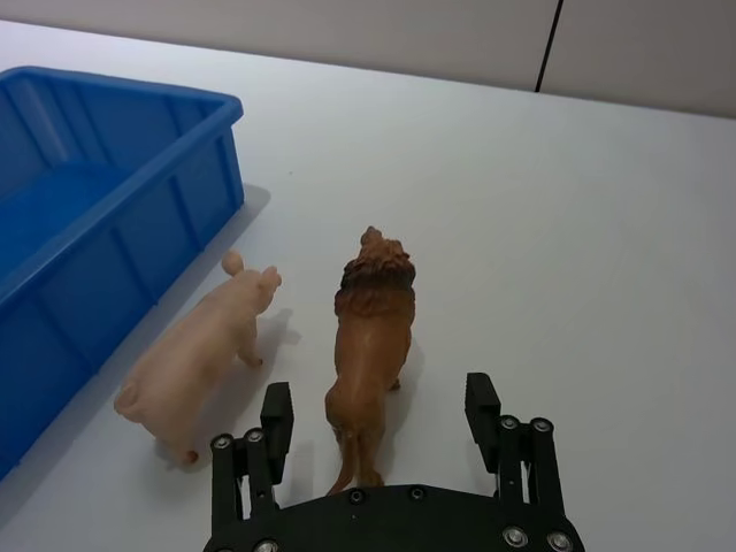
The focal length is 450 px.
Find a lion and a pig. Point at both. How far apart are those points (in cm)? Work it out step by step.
Lion: pixel (370, 346), depth ≈ 17.1 cm
Pig: pixel (201, 351), depth ≈ 17.7 cm
Offset in the image plane ≈ 6.6 cm
Depth offset = 17.7 − 17.1 = 0.6 cm
Straight-line distance = √(offset in the image plane² + depth offset²) = √(6.6² + 0.6²) = 6.6 cm
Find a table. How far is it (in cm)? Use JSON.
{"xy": [598, 207], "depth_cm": 32.3}
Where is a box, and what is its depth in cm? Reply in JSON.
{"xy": [139, 236], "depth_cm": 22.6}
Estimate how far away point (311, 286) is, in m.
0.267
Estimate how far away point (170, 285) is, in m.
0.263
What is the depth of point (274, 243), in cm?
29.4
